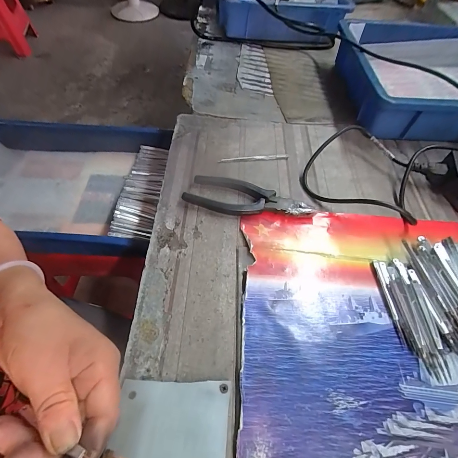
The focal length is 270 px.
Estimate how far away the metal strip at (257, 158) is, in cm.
41.1
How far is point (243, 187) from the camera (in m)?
0.344
